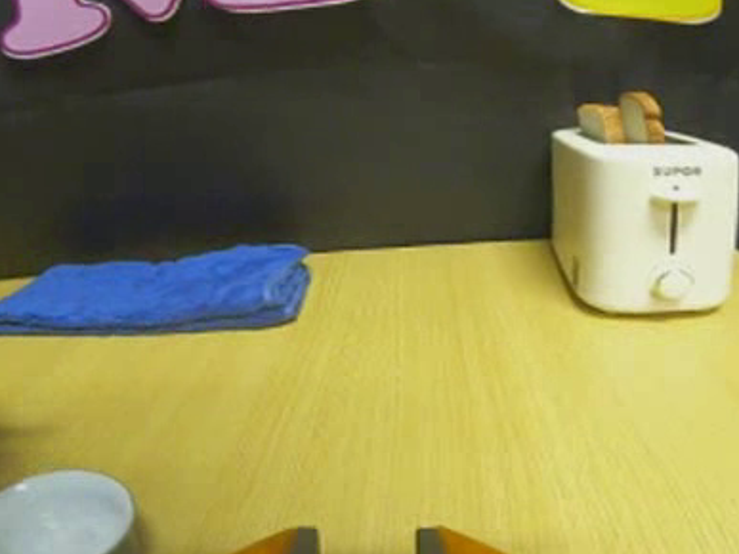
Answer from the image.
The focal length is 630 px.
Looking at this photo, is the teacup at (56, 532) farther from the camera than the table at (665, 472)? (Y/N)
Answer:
N
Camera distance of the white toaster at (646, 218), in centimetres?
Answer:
about 42.1 cm
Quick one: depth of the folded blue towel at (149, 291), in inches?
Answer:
about 22.6 in
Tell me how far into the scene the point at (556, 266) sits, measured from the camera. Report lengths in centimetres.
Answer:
about 59.0 cm
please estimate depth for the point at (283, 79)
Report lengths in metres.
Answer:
about 0.550 m
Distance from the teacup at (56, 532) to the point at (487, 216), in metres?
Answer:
about 0.539 m
